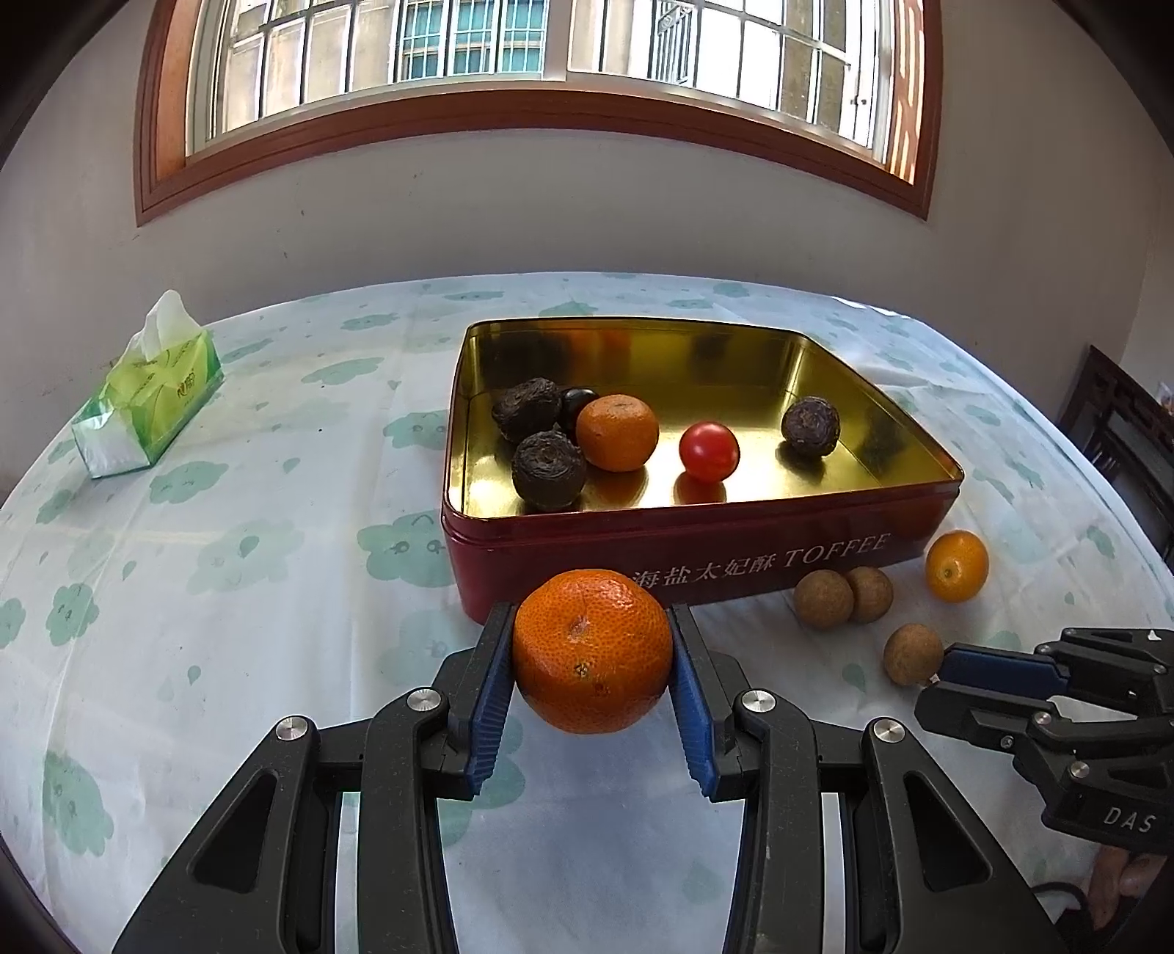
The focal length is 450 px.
**What is the true 3D distance from the flowered tablecloth @ <219, 587> to the red toffee tin @ <698, 543>? (Unit: millimetres) Tell me briefly.**
About 203 millimetres apart.

**To pick up the red tomato @ <708, 450>, how wide is it across? (Unit: millimetres) Tell me briefly.**
Maybe 30 millimetres.

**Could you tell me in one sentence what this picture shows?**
A black gripper with blue pads holds an orange citrus fruit in front of an open red tin with several fruits in it, on a table with a patterned cloth, while a second gripper reaches for a small round brown item on the right.

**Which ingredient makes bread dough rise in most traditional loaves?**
Yeast

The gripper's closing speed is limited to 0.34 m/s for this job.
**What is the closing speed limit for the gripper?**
0.34 m/s

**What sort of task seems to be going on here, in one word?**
Sorting

